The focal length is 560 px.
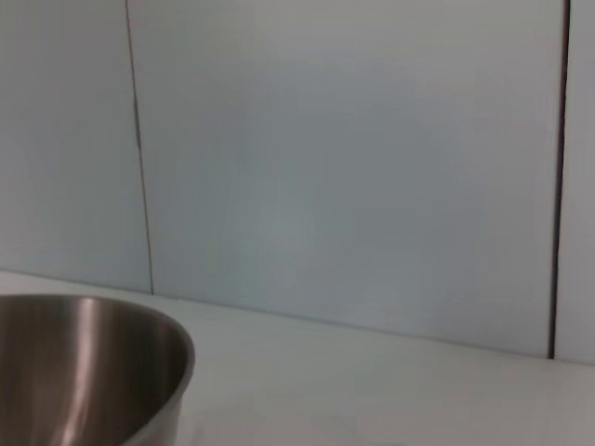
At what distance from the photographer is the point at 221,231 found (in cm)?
54.6

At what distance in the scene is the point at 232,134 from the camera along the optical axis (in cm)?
51.4

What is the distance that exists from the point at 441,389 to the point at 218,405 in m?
0.15

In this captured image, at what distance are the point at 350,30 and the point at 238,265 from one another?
0.791ft

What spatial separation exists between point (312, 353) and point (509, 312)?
0.15 m

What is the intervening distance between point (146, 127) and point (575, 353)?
1.410 ft

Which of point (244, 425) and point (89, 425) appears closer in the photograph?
point (89, 425)

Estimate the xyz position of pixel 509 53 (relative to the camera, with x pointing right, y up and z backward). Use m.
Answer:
(0.140, 0.116, -0.385)

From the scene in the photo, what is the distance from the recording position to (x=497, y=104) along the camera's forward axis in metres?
0.40

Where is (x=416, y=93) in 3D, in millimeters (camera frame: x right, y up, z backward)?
(84, 98, -423)

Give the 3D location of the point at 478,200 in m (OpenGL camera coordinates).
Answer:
(0.129, 0.018, -0.418)

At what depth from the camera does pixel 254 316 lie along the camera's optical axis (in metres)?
0.54

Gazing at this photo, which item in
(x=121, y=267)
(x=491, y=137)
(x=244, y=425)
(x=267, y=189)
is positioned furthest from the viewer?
(x=121, y=267)

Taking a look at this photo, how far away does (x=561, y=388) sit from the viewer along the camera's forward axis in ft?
1.23

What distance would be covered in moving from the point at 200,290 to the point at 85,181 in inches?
7.69

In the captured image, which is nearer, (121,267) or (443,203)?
(443,203)

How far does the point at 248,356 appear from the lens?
0.44 metres

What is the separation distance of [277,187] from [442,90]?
0.548 ft

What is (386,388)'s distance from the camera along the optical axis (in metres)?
0.38

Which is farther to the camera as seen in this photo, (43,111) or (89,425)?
(43,111)

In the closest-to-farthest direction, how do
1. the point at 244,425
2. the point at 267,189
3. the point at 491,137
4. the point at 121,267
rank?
the point at 244,425 → the point at 491,137 → the point at 267,189 → the point at 121,267

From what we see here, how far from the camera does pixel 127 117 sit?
0.58 m

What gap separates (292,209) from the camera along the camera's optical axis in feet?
1.64
